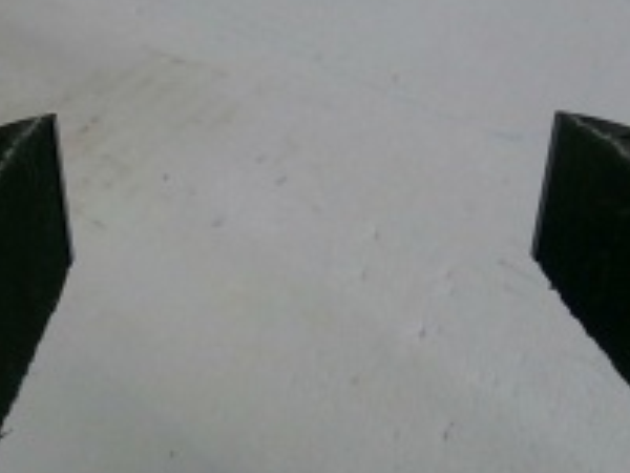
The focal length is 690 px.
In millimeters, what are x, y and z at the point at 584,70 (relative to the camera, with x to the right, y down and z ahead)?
(124, -77, 326)

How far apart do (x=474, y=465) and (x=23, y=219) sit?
0.143m

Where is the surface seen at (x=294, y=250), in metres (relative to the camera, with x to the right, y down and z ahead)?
(-0.008, 0.005, 0.236)

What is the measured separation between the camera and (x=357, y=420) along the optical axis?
0.195m

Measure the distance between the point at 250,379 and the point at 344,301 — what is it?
4.2cm

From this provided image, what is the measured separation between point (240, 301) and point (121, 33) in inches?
6.95

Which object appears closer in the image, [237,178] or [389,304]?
[389,304]

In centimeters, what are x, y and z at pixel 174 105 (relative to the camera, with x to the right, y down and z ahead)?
(-6.1, -5.6, 28.7)

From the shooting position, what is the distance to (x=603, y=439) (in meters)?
0.199

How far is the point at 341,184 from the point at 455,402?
9.4 cm

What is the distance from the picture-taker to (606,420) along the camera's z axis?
203 millimetres

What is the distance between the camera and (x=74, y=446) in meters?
0.182

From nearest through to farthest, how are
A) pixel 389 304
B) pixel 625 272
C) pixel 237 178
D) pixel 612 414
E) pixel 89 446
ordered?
pixel 625 272 → pixel 89 446 → pixel 612 414 → pixel 389 304 → pixel 237 178

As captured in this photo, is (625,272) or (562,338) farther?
(562,338)

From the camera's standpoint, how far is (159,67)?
30.7 cm

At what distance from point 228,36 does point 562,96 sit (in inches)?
6.16

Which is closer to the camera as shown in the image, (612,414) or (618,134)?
(618,134)

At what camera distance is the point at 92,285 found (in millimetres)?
220

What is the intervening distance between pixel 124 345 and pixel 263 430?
0.164ft

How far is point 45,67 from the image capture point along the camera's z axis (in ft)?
0.988

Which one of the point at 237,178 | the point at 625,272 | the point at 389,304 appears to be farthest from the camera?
the point at 237,178

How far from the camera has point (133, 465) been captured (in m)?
0.180

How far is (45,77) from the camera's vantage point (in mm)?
296
